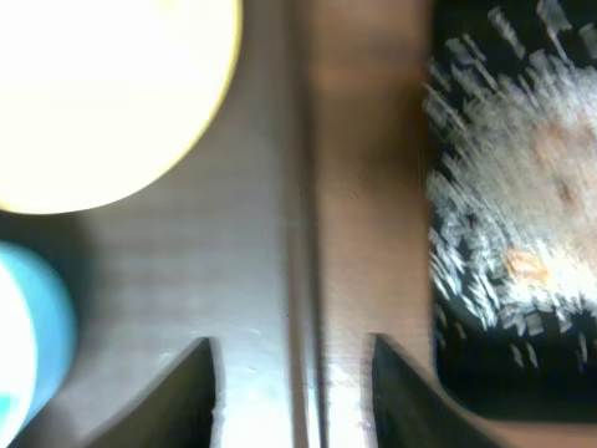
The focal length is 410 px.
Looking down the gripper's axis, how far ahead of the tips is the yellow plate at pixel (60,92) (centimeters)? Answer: 15.7 centimeters
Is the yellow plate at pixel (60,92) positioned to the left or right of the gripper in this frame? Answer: Left
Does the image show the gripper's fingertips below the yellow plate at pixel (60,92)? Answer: Yes
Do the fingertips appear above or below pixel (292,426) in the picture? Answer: Above
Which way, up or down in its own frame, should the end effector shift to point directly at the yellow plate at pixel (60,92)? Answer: Up
